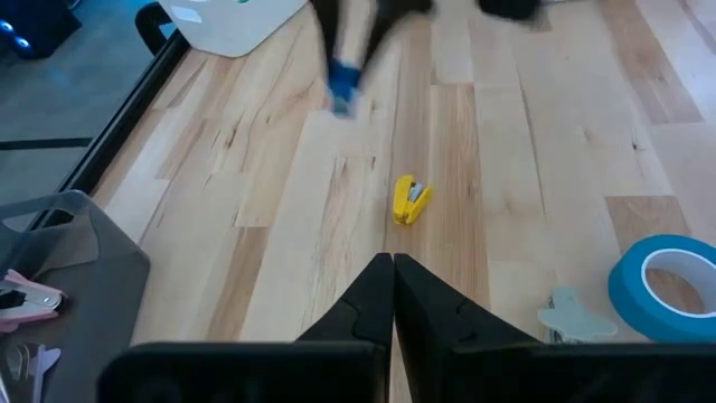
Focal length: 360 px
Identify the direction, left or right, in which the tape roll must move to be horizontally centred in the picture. left
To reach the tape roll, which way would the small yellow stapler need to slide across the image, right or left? right
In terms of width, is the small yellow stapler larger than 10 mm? yep
